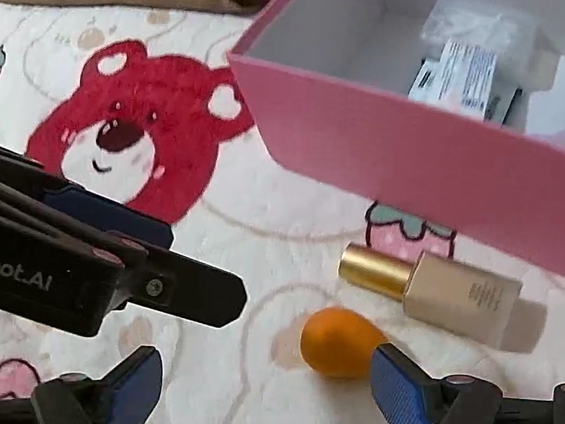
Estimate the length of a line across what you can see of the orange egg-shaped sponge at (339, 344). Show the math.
Real size: about 3.9 cm
Edges: (322, 375), (357, 313)
Size in the image = sqrt((357 - 322)^2 + (375 - 313)^2) = 71 px
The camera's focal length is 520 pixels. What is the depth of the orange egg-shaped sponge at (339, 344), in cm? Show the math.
Depth = focal length * real size / size in the image = 520 * 3.9 / 71 = 28.6 cm
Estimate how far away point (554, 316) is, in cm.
27.5
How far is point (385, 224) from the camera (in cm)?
34.2
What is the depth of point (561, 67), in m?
0.362
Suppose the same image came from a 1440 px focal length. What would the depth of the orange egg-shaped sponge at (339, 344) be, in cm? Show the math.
Depth = focal length * real size / size in the image = 1440 * 3.9 / 71 = 79.1 cm
